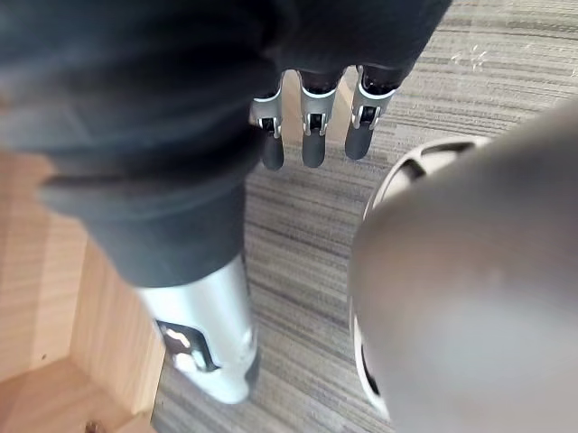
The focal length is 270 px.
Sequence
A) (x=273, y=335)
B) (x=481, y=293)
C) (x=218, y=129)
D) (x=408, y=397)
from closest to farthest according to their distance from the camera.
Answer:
(x=218, y=129) → (x=481, y=293) → (x=408, y=397) → (x=273, y=335)

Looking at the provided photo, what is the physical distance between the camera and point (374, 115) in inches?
5.95

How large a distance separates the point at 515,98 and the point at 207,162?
62.4 centimetres

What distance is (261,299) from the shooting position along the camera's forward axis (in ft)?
2.251

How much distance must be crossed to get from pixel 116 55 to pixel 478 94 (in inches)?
24.54

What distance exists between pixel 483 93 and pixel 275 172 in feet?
1.411

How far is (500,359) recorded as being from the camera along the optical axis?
71 mm

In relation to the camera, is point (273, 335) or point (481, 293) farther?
point (273, 335)

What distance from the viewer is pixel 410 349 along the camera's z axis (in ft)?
0.334

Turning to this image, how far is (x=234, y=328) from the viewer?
61mm

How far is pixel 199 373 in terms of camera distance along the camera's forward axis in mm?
61

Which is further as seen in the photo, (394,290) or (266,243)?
(266,243)

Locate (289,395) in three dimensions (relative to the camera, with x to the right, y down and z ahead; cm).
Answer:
(2.0, 40.6, 65.4)

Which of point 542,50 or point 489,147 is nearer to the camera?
point 489,147

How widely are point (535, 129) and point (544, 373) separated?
0.221ft

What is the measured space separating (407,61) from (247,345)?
0.094 meters

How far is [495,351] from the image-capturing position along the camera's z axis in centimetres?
7.2

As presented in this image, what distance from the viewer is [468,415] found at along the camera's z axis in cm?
6.9

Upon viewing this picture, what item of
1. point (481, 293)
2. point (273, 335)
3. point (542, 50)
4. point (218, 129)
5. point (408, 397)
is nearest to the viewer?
point (218, 129)

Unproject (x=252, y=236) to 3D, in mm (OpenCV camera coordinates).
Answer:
(-73, 26, 696)

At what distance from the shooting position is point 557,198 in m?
0.066

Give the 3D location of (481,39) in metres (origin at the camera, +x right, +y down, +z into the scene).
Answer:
(0.359, -0.335, 0.483)

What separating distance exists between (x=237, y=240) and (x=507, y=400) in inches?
2.93
